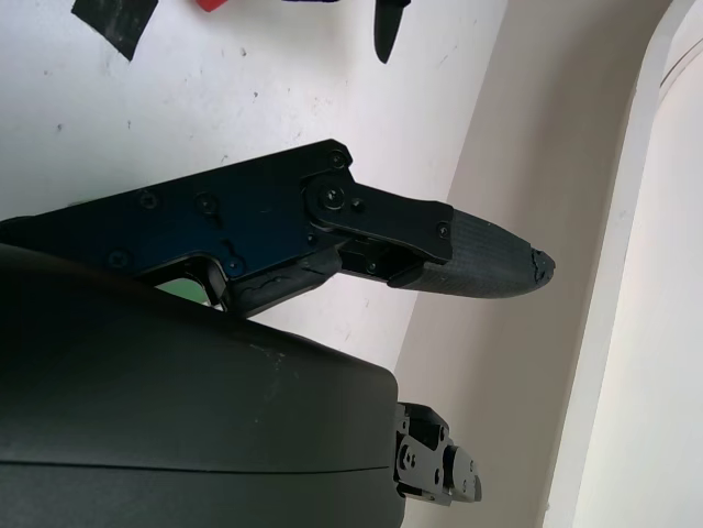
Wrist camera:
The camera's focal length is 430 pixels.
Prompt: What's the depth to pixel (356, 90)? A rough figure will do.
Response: 392 mm.

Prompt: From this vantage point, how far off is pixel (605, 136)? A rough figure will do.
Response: 783 mm.

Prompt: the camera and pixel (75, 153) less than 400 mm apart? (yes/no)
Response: Yes.

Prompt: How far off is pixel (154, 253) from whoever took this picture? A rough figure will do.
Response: 75 mm.

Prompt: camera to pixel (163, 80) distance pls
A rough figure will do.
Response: 218 mm.

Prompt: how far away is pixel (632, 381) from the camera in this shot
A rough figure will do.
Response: 753 mm.

